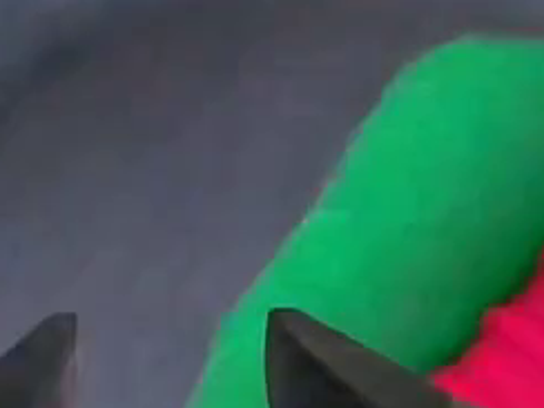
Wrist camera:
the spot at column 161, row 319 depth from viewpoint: 9 in.
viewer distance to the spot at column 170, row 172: 9 in.
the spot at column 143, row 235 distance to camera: 9 in.
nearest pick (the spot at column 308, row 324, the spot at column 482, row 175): The spot at column 308, row 324.
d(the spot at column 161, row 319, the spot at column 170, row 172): 2 in.
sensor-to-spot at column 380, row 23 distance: 9 in.
